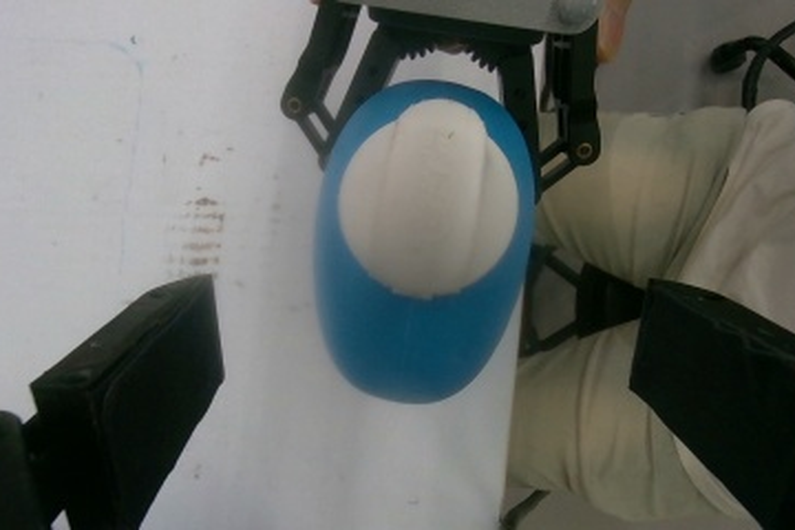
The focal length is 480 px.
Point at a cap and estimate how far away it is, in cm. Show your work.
Pixel: (429, 199)
Edge pixels: (379, 131), (479, 280)
Apparent size = √((479 − 379)² + (280 − 131)²) = 179 px
Real size ≈ 3.7 cm
Distance = focal length × real size ÷ apparent size = 480 × 3.7 ÷ 179 = 9.9 cm
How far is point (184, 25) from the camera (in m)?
0.369
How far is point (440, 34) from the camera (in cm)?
14.4
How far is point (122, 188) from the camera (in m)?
0.366
